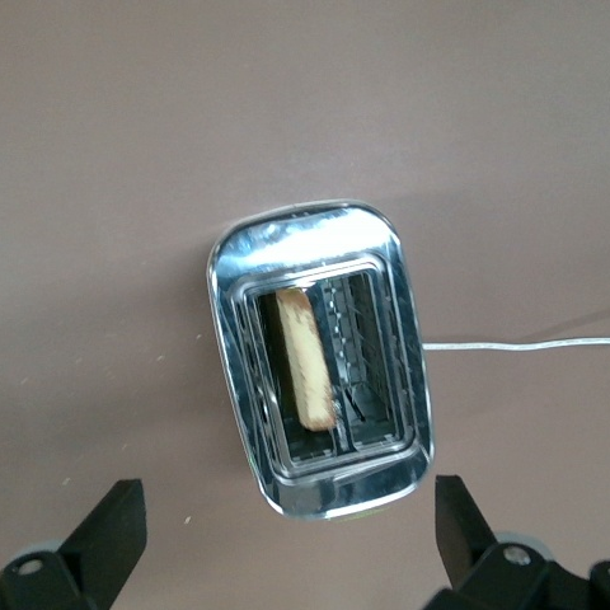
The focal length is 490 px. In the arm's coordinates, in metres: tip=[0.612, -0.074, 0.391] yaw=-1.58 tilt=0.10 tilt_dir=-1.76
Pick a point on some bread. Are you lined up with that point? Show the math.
Bread: pixel (304, 360)
Going straight down, the gripper lands at: (279, 345)
Gap right in the image ≈ 0.018 m
Gap up in the image ≈ -0.009 m
Image right, in the arm's axes = (cos(yaw), sin(yaw)) = (cos(-1.58), sin(-1.58)) = (-0.009, -1.000)
Image up, in the arm's axes = (-sin(yaw), cos(yaw)) = (1.000, -0.009)
Move = gap right × image right + gap up × image up = 0.018 × (-0.009, -1.000) + (-0.009) × (1.000, -0.009) = (-0.009, -0.018) m
New position = tip + move = (0.612, -0.074) + (-0.009, -0.018) = (0.603, -0.092) m
Length of the move = √((-0.009)² + (-0.018)²) = 0.02012 m
Lined up (within 0.02 m)? 0.02012 ≥ 0.02, so no
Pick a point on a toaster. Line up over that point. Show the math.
Toaster: pixel (317, 242)
Going straight down, the gripper lands at: (279, 345)
Gap right in the image ≈ 0.029 m
Gap up in the image ≈ 0.080 m
Image right, in the arm's axes = (cos(yaw), sin(yaw)) = (cos(-1.58), sin(-1.58)) = (-0.009, -1.000)
Image up, in the arm's axes = (-sin(yaw), cos(yaw)) = (1.000, -0.009)
Move = gap right × image right + gap up × image up = 0.029 × (-0.009, -1.000) + 0.080 × (1.000, -0.009) = (0.080, -0.030) m
New position = tip + move = (0.612, -0.074) + (0.080, -0.030) = (0.692, -0.104) m
Length of the move = √(0.080² + (-0.030)²) = 0.085 m
Lined up already (within 0.02 m)? 0.085 ≥ 0.02, so no
